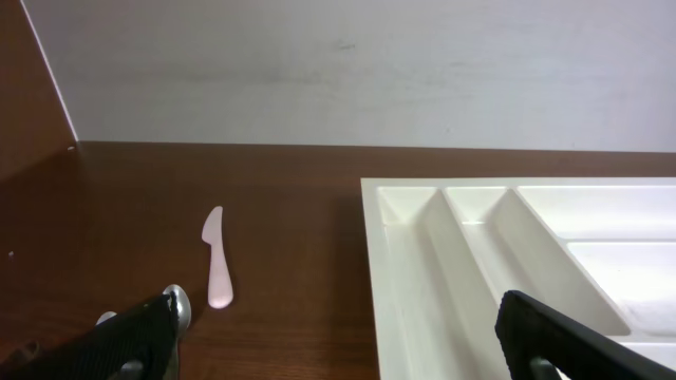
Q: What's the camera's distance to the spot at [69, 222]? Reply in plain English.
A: Measured from the camera, the spot at [69, 222] is 425 millimetres away.
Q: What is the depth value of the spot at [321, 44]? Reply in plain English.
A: In camera coordinates, the spot at [321, 44] has a depth of 544 millimetres.
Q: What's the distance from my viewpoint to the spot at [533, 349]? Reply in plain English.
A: The depth of the spot at [533, 349] is 80 millimetres.
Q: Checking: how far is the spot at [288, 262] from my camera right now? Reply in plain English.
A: The z-distance from the camera to the spot at [288, 262] is 358 millimetres.
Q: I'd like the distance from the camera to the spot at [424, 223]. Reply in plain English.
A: The camera's distance to the spot at [424, 223] comes out to 410 millimetres.
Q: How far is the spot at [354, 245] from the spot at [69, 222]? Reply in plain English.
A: The real-world distance between the spot at [354, 245] and the spot at [69, 222] is approximately 358 millimetres.
